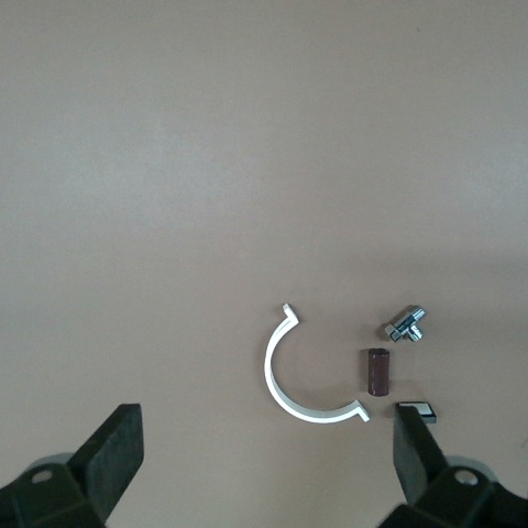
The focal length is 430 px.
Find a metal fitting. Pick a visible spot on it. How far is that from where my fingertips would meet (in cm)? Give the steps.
Where the fingertips would meet: pixel (268, 430), depth ≈ 16.4 cm
Metal fitting: pixel (405, 329), depth ≈ 58.3 cm
Ahead = object depth − fingertip depth = 58.3 − 16.4 = 41.9 cm
Right of the fingertips ≈ 16.1 cm
Down from the fingertips ≈ 2.1 cm
Total distance = √(ahead² + right² + down²) = √(41.9² + 16.1² + 2.1²) = 44.9 cm
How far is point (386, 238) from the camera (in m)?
0.586
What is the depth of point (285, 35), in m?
0.551
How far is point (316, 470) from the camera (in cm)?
62.8
